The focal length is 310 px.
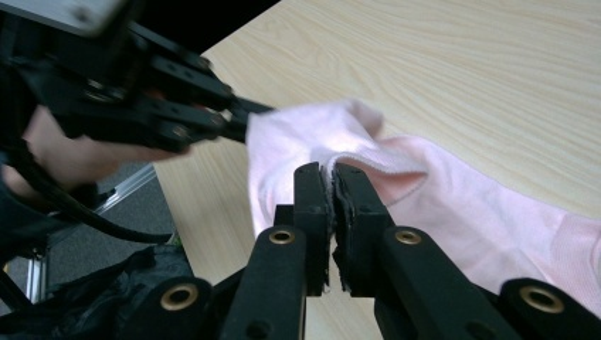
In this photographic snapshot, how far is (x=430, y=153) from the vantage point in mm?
259

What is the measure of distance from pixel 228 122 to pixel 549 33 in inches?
12.49

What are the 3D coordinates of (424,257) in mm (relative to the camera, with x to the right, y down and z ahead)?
(25, 18, 62)

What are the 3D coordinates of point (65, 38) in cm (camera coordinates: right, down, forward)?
(-10.4, -5.8, 13.6)

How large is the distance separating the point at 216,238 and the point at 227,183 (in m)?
0.06

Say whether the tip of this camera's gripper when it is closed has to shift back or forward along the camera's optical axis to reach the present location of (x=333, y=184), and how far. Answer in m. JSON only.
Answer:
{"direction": "back", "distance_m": 0.017}

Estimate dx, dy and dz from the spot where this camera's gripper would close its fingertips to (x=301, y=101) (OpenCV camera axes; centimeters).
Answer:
(-0.7, -8.4, 23.6)

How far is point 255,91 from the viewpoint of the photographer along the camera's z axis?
0.39 meters

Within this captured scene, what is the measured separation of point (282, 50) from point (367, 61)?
0.421 feet

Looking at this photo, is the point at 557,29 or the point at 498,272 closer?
the point at 498,272

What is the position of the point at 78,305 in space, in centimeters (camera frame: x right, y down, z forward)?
(-22.8, 14.0, 31.5)

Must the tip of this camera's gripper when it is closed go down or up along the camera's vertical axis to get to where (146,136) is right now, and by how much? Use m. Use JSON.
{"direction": "up", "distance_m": 0.024}

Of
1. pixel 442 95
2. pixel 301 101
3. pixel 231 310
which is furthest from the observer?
pixel 301 101

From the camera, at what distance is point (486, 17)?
13.02 inches

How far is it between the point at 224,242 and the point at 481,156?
22.6cm

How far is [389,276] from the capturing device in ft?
0.22

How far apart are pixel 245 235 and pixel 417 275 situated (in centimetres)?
22.9

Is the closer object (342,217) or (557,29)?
(342,217)

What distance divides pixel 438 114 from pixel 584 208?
0.12 m

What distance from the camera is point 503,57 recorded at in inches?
11.52

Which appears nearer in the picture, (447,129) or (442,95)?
(447,129)

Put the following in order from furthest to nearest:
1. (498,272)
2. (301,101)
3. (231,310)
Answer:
1. (301,101)
2. (498,272)
3. (231,310)

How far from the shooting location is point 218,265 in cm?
26.3

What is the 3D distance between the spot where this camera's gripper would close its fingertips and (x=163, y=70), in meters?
0.12

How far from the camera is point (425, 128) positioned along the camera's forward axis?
27.5 centimetres

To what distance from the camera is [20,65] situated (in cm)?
14.4

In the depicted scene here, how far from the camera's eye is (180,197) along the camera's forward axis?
1.064 ft
